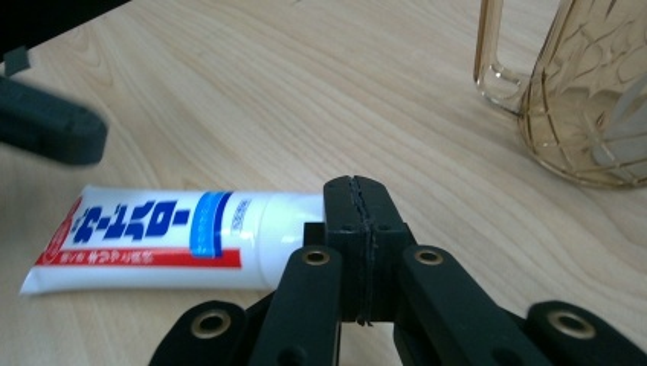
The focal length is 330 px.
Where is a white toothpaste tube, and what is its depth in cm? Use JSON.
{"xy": [141, 240], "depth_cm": 13.4}
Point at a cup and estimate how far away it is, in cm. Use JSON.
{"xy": [579, 102], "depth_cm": 12.9}
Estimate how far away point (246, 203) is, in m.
0.129
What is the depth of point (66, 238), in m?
0.145
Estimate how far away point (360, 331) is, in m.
0.129
